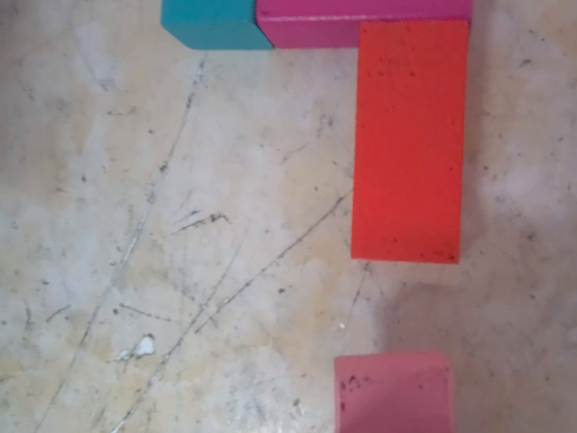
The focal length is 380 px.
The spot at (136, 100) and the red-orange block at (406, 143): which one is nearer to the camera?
the red-orange block at (406, 143)
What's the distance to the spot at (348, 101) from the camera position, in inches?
roughly 4.8 inches
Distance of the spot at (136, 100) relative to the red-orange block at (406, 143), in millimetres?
roughly 96 millimetres
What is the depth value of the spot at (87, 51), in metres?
roughly 0.160 metres
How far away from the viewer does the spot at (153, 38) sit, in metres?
roughly 0.151 metres
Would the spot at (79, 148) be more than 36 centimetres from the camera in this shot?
no
